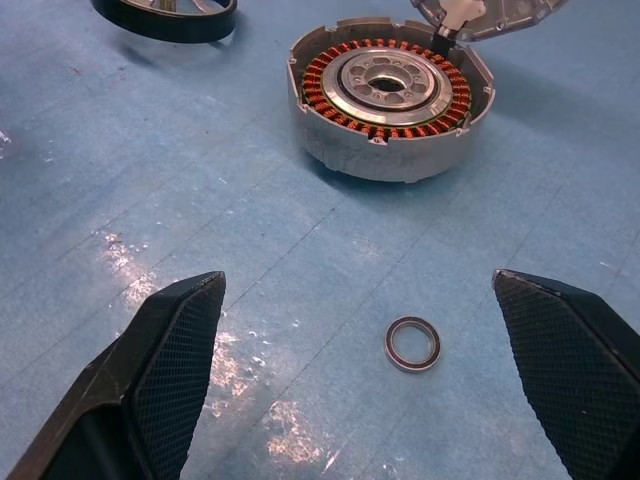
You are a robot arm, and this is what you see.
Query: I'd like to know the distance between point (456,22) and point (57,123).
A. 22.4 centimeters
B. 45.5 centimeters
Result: A
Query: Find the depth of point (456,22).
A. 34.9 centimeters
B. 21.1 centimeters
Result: B
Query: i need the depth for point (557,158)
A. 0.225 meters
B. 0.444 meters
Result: A
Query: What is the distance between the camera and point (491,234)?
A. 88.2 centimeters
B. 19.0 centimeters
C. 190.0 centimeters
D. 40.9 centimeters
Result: B
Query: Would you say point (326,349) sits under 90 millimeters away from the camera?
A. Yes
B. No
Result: B
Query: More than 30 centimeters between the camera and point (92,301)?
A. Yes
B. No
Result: B
